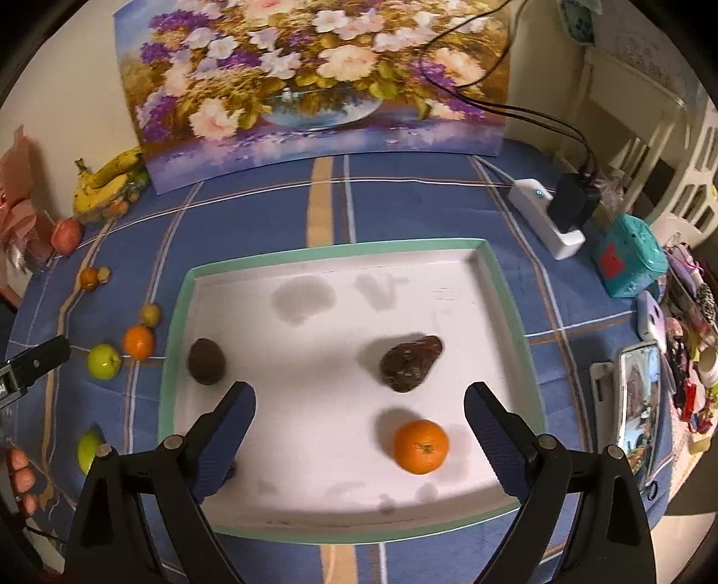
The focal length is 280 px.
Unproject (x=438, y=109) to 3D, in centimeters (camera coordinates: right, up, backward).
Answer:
(11.5, 28.5, -30.6)

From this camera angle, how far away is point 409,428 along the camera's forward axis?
6.55 inches

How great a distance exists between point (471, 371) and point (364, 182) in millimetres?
252

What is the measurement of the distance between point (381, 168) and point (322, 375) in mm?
279

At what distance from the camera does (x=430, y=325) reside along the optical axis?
8.99 inches

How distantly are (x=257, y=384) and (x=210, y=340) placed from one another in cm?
5.5

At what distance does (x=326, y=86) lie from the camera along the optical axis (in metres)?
0.278

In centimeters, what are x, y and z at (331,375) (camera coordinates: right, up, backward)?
(-2.0, -5.2, -21.1)

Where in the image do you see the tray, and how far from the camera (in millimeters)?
[322,256], 244 millimeters

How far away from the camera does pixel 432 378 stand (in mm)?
206

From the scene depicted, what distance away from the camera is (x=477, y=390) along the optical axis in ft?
0.309

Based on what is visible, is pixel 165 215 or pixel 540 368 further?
pixel 165 215

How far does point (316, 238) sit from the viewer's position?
272mm

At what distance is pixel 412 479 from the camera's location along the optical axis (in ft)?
0.558

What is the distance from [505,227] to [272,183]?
304mm

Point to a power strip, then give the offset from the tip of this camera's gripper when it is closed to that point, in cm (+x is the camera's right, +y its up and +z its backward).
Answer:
(545, 216), offset (22.2, 14.7, -13.1)

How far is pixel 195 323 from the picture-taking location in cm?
23.6

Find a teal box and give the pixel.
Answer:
(628, 261)

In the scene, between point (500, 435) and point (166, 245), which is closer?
point (500, 435)

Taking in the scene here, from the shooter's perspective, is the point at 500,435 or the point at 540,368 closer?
the point at 500,435
